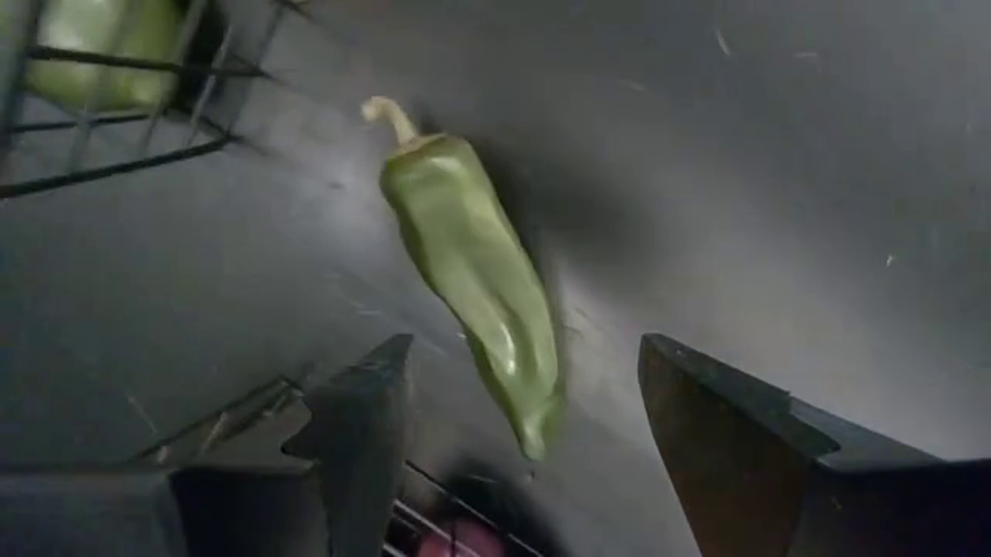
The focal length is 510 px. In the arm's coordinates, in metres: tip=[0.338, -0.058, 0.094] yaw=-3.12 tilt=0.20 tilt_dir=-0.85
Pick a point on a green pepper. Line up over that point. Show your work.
Green pepper: at (469, 257)
Where the gripper would land: (551, 270)
Gap right in the picture ≈ -0.028 m
Gap up in the picture ≈ 0.010 m
Picture right, in the arm's axes = (cos(yaw), sin(yaw)) = (cos(-3.12), sin(-3.12)) = (-1.000, -0.022)
Picture up, in the arm's axes = (-sin(yaw), cos(yaw)) = (0.022, -1.000)
Move = gap right * picture right + gap up * picture up = -0.028 * (-1.000, -0.022) + 0.010 * (0.022, -1.000) = (0.028, -0.009) m
Target = tip + move = (0.338, -0.058) + (0.028, -0.009) = (0.366, -0.067) m
Length of the move = sqrt(0.028^2 + (-0.009)^2) = 0.029 m
Lined up to begin with (within 0.02 m)? 0.029 >= 0.02, so no
